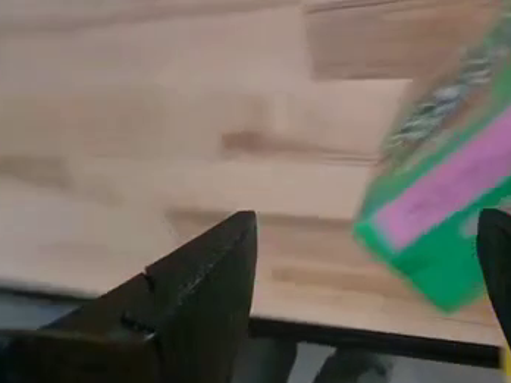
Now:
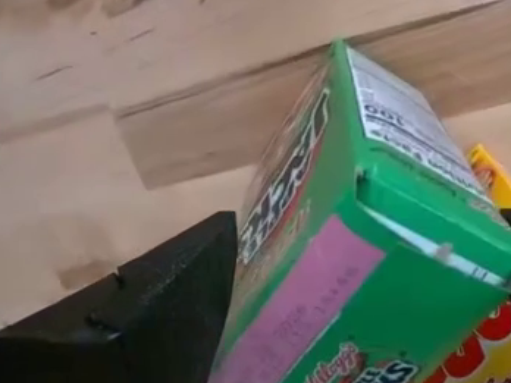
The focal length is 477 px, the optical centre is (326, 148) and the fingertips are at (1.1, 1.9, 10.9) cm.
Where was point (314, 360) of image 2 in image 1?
[477, 207]
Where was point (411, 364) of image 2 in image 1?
out of view
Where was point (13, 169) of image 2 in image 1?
[210, 39]
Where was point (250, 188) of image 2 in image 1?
[402, 98]
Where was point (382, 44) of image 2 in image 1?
out of view
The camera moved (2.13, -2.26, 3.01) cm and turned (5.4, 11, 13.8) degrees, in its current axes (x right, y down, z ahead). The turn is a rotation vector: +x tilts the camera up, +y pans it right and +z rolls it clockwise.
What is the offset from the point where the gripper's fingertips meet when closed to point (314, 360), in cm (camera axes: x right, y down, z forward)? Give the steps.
In image 1: (477, 207)
Lens distortion: small
Corrected for the turn = (477, 207) rotated by (-5.4, -11, -13.8) degrees = (397, 223)
Shift in y = 223 - 360 = -137 px
Pixels from centre = 223 - 148 = 75 px
Depth = (focal length * move down - pixels from centre * move ahead) / shift = (477 * (-2.26) - 75 * 3.01) / (-137) = (-1078.02 - 225.75) / (-137) = -1303.77 / (-137) = 9.5 cm
Right of the camera = (x - centre x) * depth / focal length = (314 - 326) * 9.5 / 477 = -0.2 cm
Down from the camera = (y - centre y) * depth / focal length = (360 - 148) * 9.5 / 477 = 4.2 cm
From the fingertips = (right, down, depth) - fingertips = (-0.2, 4.2, 9.5) - (1.1, 1.9, 10.9) = (-1.3, 2.3, -1.4) cm
Is that point where the fingertips would close? maybe
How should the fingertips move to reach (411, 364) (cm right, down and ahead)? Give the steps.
In image 1: out of view, so can't triangulate
Depth ≈ 9.1 cm
Right of the camera = (x - centre x) * depth / focal length = (411 - 326) * 9.1 / 477 = 1.6 cm
Down from the camera = (y - centre y) * depth / focal length = (364 - 148) * 9.1 / 477 = 4.1 cm
From the fingertips = (right, down, depth) - fingertips = (1.6, 4.1, 9.1) - (1.1, 1.9, 10.9) = (0.5, 2.2, -1.8) cm
Is that point where the fingertips would close? maybe
